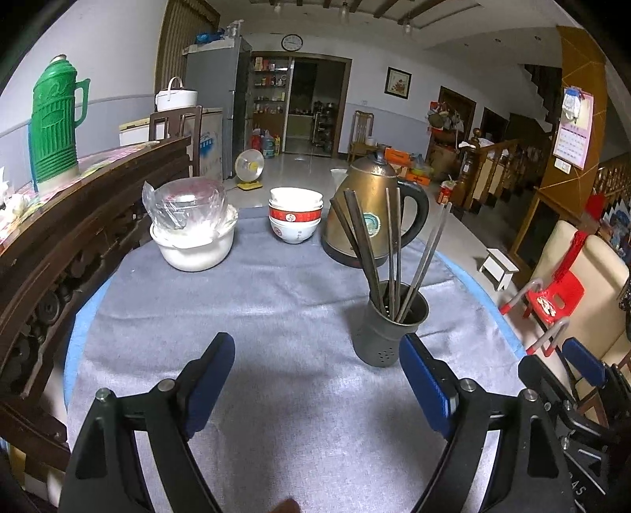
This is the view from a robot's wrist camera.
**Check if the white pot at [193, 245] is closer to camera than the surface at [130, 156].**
Yes

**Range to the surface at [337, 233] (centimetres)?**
About 48.2 cm

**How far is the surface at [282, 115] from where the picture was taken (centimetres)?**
About 370.6 cm

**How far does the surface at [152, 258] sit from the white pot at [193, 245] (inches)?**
About 6.8 in

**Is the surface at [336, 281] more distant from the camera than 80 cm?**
No

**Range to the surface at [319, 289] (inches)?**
About 17.1 in

